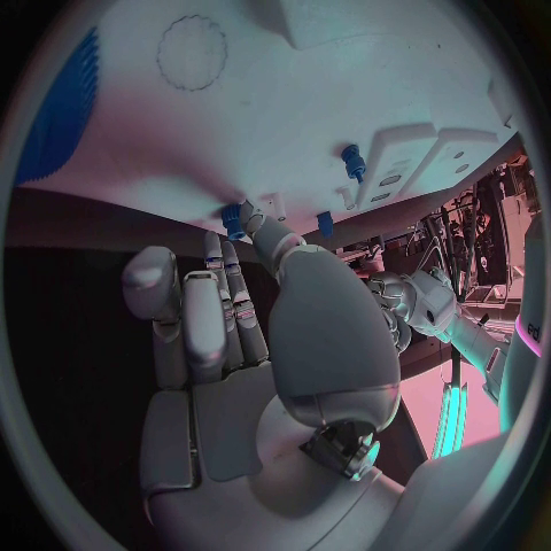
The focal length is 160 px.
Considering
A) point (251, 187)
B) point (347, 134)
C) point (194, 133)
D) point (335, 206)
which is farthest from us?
point (335, 206)

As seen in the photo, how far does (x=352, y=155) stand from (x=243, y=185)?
0.080 meters

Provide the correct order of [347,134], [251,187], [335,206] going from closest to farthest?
1. [347,134]
2. [251,187]
3. [335,206]

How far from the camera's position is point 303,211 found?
0.580 ft

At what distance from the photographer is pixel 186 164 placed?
0.069 meters

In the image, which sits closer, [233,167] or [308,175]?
[233,167]

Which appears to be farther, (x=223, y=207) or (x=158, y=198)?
(x=223, y=207)

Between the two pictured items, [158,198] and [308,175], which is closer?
[158,198]

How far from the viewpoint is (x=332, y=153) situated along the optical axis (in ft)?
0.297

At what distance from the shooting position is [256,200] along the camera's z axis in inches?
5.05

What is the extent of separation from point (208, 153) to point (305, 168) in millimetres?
69

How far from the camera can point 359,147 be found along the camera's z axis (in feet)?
0.285

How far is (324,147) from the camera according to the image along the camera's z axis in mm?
85

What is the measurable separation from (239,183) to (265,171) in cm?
2.0

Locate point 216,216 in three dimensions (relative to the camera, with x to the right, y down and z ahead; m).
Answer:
(-0.050, -0.043, 0.132)

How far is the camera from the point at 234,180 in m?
0.096

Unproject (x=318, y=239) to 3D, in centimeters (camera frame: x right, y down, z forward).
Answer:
(10.7, -6.5, 33.5)

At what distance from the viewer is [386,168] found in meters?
0.099

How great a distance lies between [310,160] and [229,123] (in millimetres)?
61

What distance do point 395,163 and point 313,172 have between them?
7.4cm

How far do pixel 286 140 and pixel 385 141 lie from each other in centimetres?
7.0

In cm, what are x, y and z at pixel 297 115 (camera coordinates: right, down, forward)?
(1.3, -6.4, 6.0)

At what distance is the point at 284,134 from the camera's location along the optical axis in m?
0.071
